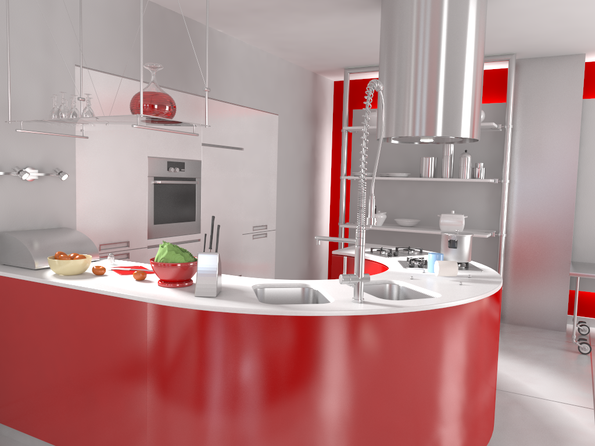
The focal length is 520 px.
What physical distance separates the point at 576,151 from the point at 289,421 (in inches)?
161

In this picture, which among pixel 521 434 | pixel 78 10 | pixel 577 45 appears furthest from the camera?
pixel 577 45

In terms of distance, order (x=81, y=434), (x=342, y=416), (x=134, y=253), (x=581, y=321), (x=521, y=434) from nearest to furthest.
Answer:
(x=342, y=416), (x=81, y=434), (x=521, y=434), (x=134, y=253), (x=581, y=321)

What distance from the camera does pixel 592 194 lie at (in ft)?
15.7

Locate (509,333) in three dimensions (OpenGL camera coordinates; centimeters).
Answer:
(199, -103, -484)

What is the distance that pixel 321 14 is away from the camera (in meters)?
3.81

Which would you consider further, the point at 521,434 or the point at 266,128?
the point at 266,128

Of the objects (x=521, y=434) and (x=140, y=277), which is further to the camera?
(x=521, y=434)

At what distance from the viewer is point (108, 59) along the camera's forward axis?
3321 millimetres

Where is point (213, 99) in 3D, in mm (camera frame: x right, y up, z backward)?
(-698, 1031, -4284)

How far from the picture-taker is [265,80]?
4.96m

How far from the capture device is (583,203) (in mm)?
4836

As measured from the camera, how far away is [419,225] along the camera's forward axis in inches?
220

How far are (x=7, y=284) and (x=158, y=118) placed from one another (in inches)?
45.6

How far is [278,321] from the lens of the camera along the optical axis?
1.96 m

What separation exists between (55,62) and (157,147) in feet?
3.07

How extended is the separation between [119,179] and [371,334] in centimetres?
220

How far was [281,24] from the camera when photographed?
4077 mm

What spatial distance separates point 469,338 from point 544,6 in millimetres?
2514

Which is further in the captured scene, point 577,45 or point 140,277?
point 577,45

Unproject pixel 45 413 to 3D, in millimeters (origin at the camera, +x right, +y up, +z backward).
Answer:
(-1206, -912, -2462)

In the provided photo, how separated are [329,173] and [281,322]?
14.8ft

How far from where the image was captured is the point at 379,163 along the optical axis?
18.9 feet
